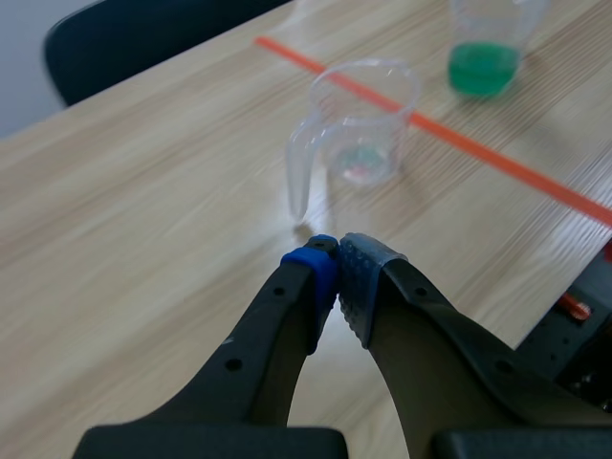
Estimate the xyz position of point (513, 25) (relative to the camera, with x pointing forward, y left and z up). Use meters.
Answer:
(0.376, -0.206, 0.214)

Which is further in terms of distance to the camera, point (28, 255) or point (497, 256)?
point (28, 255)

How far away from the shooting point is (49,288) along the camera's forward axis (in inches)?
12.92

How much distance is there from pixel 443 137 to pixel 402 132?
0.095 metres

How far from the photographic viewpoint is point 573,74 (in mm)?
434

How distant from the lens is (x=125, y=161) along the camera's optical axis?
0.425 m

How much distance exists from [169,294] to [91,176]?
0.200m

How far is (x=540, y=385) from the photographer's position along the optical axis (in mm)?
62

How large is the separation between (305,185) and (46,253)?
255 mm

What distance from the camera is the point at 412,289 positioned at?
0.091 metres

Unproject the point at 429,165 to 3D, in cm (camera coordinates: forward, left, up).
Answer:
(36.9, -11.9, 7.0)

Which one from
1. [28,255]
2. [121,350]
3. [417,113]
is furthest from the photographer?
[417,113]

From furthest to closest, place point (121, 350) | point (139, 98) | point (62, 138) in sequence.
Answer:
point (139, 98) → point (62, 138) → point (121, 350)

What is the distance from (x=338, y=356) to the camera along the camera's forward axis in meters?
0.266

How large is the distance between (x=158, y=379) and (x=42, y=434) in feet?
0.267

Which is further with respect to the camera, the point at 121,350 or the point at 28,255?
the point at 28,255

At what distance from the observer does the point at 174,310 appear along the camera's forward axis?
302 millimetres

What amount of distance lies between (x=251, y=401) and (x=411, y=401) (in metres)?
0.046

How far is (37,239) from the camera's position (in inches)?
14.38

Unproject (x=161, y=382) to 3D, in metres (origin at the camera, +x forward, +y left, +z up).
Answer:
(0.268, 0.106, -0.104)

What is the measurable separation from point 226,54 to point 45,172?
0.971 ft

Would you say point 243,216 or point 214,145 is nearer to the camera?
point 243,216

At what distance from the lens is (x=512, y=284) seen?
0.284 meters
